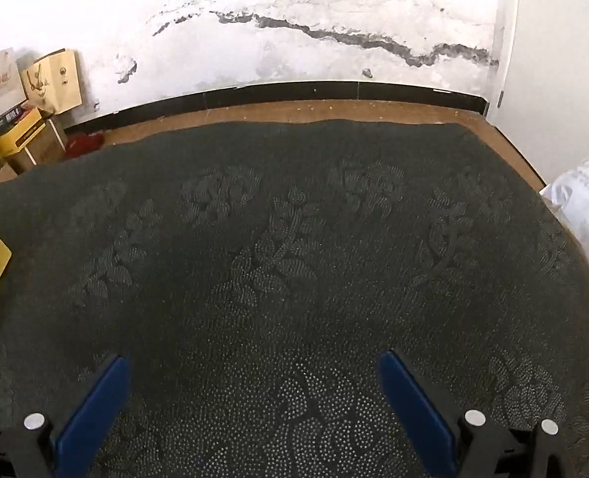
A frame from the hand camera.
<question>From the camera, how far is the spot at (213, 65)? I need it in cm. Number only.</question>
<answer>131</answer>
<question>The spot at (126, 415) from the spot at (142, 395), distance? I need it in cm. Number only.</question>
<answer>2</answer>
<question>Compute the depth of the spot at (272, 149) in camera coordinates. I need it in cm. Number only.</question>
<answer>37</answer>
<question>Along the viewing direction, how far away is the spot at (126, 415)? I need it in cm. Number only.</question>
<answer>17</answer>
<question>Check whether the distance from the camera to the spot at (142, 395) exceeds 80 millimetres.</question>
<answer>Yes.</answer>
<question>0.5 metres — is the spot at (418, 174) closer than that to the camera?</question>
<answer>Yes.</answer>
